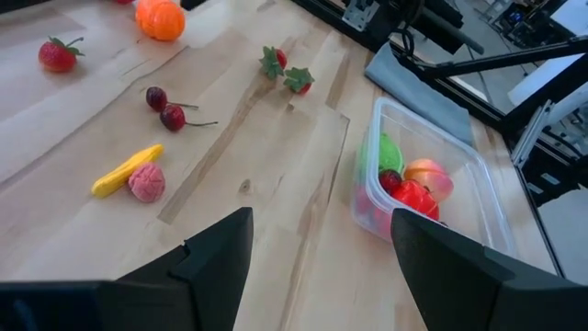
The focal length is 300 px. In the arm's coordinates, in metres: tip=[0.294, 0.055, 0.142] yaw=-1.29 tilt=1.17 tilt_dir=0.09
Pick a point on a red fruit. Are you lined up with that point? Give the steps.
Red fruit: at (156, 96)
Where the gripper would land if lowered vertically: below the picture
Gap right in the picture ~ -0.105 m
Gap up in the picture ~ 0.180 m
Picture right, in the arm's axes = (cos(yaw), sin(yaw)) = (cos(-1.29), sin(-1.29)) = (0.277, -0.961)
Picture up, in the arm's axes = (-sin(yaw), cos(yaw)) = (0.961, 0.277)
Move = gap right * picture right + gap up * picture up = -0.105 * (0.277, -0.961) + 0.180 * (0.961, 0.277) = (0.144, 0.151) m
Goal = tip + move = (0.294, 0.055) + (0.144, 0.151) = (0.438, 0.206) m
Length of the move = sqrt(0.144**2 + 0.151**2) = 0.209 m
Lined up (within 0.02 m)? 0.209 >= 0.02, so no
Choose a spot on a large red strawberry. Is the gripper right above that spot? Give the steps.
Large red strawberry: at (58, 54)
Where the gripper would land if lowered vertically: below the picture
Gap right in the picture ~ -0.191 m
Gap up in the picture ~ 0.188 m
Picture right, in the arm's axes = (cos(yaw), sin(yaw)) = (cos(-1.29), sin(-1.29)) = (0.277, -0.961)
Picture up, in the arm's axes = (-sin(yaw), cos(yaw)) = (0.961, 0.277)
Move = gap right * picture right + gap up * picture up = -0.191 * (0.277, -0.961) + 0.188 * (0.961, 0.277) = (0.128, 0.236) m
Goal = tip + move = (0.294, 0.055) + (0.128, 0.236) = (0.422, 0.291) m
Length of the move = sqrt(0.128**2 + 0.236**2) = 0.268 m
Lined up (within 0.02 m)? 0.268 >= 0.02, so no
